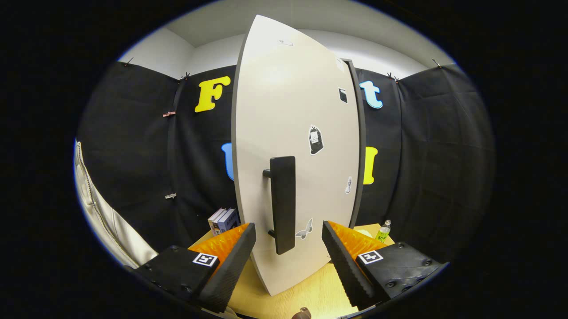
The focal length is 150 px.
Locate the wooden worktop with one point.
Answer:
(306, 295)

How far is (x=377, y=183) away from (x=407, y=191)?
0.25 metres

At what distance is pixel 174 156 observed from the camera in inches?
28.80

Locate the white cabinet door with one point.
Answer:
(293, 133)

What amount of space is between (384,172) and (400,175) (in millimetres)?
156

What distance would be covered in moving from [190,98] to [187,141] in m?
0.34

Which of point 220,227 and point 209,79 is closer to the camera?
point 220,227

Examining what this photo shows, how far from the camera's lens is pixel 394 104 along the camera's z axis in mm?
721

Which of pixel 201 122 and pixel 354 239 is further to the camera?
pixel 201 122

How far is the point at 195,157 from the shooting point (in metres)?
0.75

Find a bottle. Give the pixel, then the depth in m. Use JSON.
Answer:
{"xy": [384, 230], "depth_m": 0.464}

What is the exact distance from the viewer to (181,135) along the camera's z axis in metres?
0.73

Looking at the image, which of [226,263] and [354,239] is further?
[354,239]

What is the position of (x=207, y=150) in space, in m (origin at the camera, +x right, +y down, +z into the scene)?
(-0.467, -0.097, 0.757)

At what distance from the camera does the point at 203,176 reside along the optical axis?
77.0 cm

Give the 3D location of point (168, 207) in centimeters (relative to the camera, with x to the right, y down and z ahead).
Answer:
(-78.7, 31.8, 68.0)

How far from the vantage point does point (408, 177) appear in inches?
28.47

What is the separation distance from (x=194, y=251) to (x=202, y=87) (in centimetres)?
103.1

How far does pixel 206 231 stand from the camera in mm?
802

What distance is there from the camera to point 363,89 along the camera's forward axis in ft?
2.35
